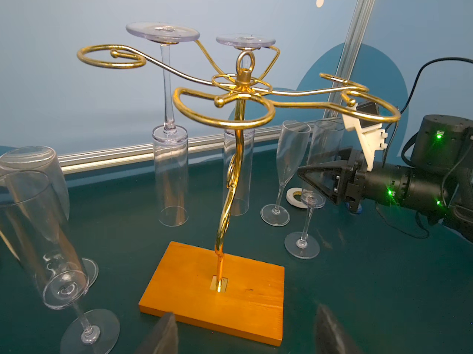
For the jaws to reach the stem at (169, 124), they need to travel 0.089 metres left, 0.006 metres up and 0.244 metres forward.
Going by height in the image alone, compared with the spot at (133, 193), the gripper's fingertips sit lower.
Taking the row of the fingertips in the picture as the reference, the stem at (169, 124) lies above it.
